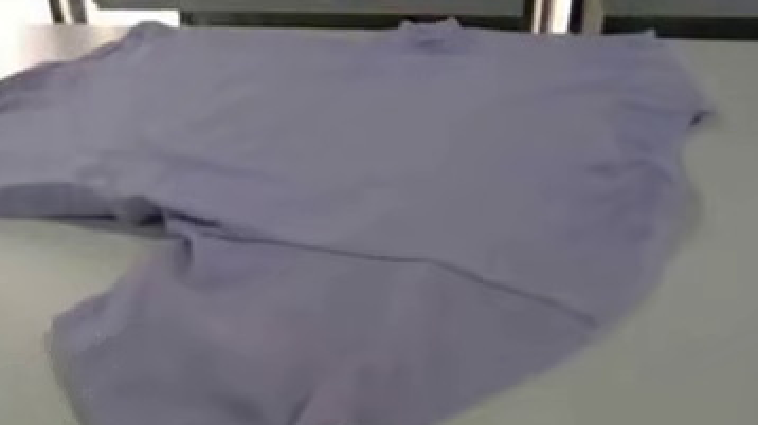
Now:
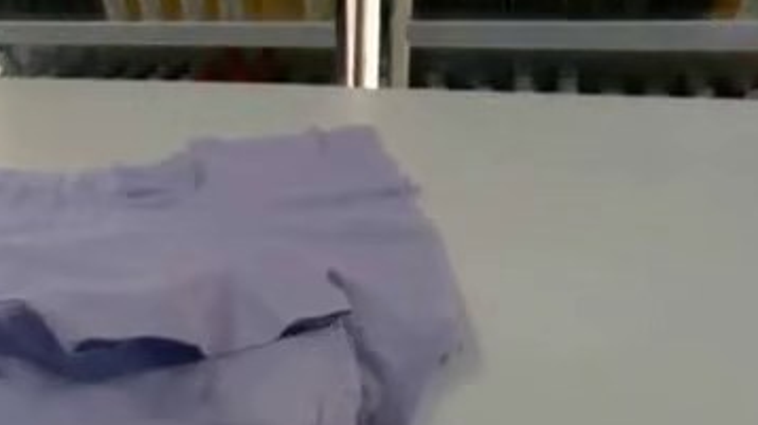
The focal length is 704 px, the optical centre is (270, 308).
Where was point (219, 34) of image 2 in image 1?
[400, 2]
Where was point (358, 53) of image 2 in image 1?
[546, 24]
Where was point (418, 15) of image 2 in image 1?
out of view
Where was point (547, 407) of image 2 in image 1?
[743, 339]
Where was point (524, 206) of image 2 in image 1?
[729, 151]
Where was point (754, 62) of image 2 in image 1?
out of view
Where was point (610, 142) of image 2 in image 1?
out of view
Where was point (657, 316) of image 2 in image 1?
out of view
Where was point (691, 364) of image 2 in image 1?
out of view
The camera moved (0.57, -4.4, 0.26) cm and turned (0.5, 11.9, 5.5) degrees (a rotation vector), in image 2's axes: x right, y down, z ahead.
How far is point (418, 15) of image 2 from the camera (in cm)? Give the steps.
Match in image 1: out of view, so can't triangulate
Depth by eye: about 109.5 cm
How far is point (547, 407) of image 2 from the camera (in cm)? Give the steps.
Match in image 1: (743, 339)
Lens distortion: small
With the camera's turn undone = (743, 339) rotated by (-0.5, -11.9, -5.5) degrees = (556, 307)
Shift in y = 307 - 407 = -100 px
Pixels from centre = 307 - 308 = -1 px
Depth = (focal length * move down - pixels from centre * move ahead) / shift = (704 * (-4.4) - (-1) * 0.26) / (-100) = (-3097.6 - (-0.26)) / (-100) = -3097.34 / (-100) = 31.0 cm
